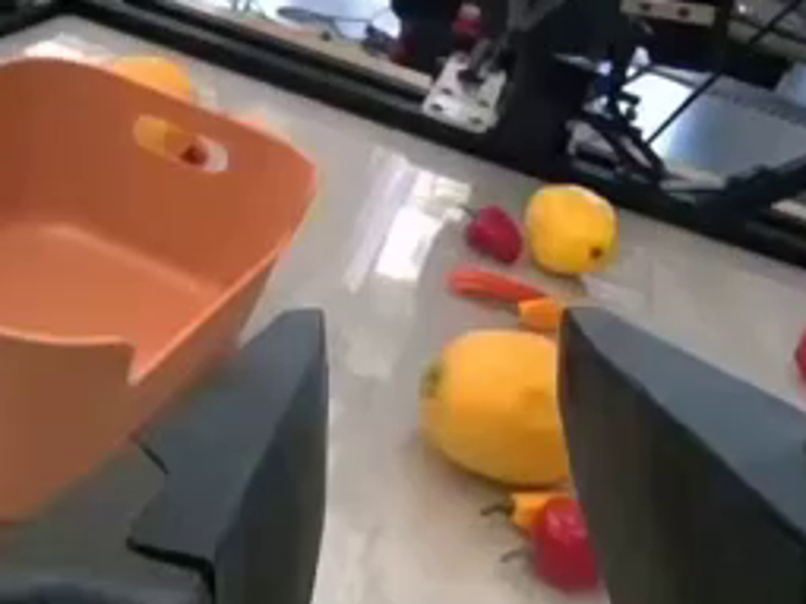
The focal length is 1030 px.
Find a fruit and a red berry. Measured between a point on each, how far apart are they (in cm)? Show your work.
Fruit: at (491, 377), depth: about 37.9 cm
Red berry: at (564, 548), depth: about 34.6 cm
Difference in the image plane: about 5.6 cm
Depth difference = 37.9 - 34.6 = 3.3 cm
Straight-line distance = sqrt(difference in the image plane^2 + depth difference^2) = sqrt(5.6^2 + 3.3^2) = 6.5 cm
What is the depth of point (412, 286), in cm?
52.9
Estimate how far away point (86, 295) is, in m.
0.430
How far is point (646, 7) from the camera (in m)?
0.555
